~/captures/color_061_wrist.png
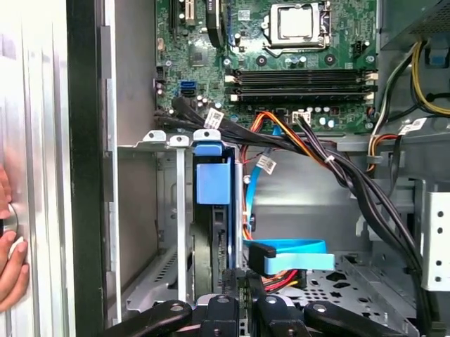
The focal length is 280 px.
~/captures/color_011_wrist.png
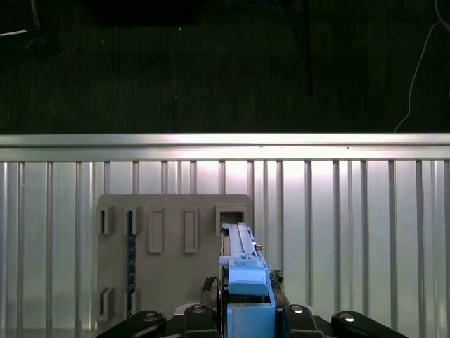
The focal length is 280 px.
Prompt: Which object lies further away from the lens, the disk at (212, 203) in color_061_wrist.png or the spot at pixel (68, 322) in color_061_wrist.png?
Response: spot at pixel (68, 322) in color_061_wrist.png

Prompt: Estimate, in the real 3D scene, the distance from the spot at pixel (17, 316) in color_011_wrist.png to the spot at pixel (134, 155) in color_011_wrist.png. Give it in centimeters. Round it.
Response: 27

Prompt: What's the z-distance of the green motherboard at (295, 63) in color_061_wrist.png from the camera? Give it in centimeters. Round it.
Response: 31

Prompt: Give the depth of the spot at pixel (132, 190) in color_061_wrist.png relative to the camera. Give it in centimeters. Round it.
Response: 26

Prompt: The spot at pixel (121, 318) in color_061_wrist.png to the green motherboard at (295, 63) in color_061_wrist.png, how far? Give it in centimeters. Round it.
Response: 29

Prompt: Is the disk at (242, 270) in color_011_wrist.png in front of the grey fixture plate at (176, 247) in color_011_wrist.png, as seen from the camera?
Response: yes

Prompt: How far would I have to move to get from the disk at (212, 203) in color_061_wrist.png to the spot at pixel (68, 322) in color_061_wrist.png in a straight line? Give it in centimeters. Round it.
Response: 31

